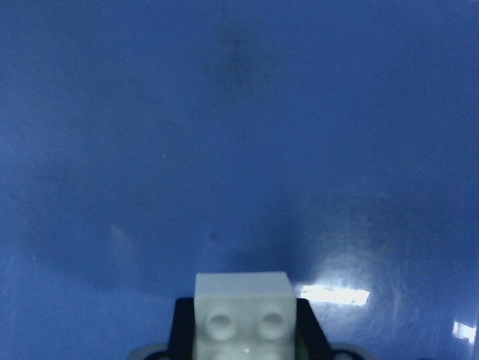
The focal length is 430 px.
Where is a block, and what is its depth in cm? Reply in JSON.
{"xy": [244, 310], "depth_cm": 13.8}
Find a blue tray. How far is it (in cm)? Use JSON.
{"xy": [146, 117], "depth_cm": 15.9}
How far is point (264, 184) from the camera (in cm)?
16.2
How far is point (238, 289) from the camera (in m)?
0.142
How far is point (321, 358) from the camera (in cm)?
11.6
